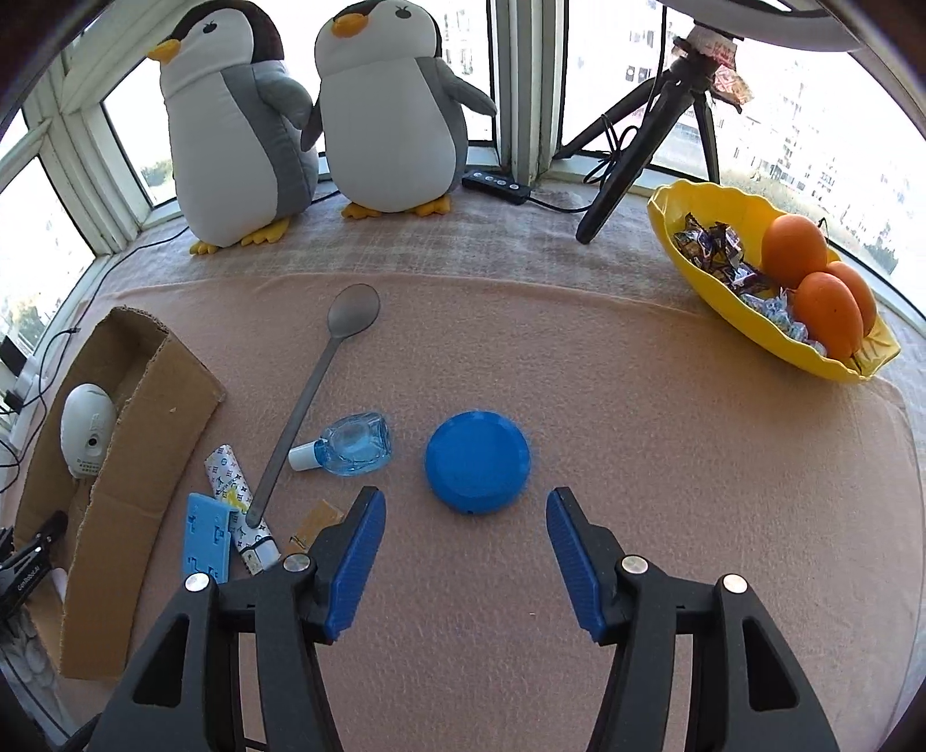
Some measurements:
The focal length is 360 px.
- Which way should the wrist camera pan, left or right, to bring the cardboard box at pixel [165, 395] to the middle of the image?
- Left
- Pushing the cardboard box at pixel [165, 395] rightward: does that bring it nearer the image centre?
- Yes
- Consider two statements: the blue disc is to the right of the blue block at pixel [210, 520], and the blue disc is to the left of the blue block at pixel [210, 520]. Which statement fails, the first claim or the second claim?
- The second claim
- In standard image pixel coordinates, would the check x(the blue block at pixel [210, 520]) < x(the blue disc) pass?
- Yes
- The yellow bowl at pixel [712, 202] would end up on which side, right or left, if the picture were turned through 360°?
- Right
